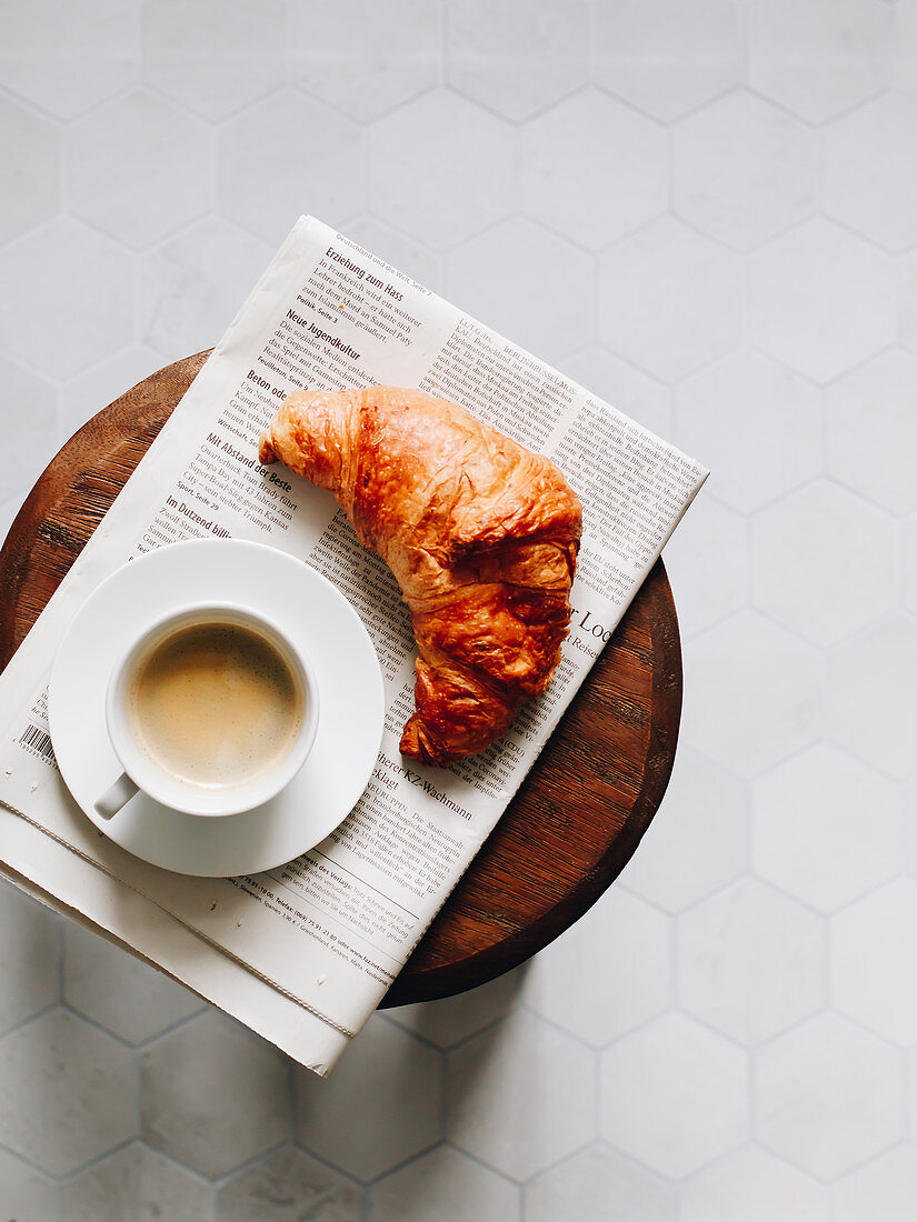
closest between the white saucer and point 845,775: the white saucer
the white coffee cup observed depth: 23.5 in
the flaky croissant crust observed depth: 23.3 in
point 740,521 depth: 34.9 in
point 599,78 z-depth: 35.0 in
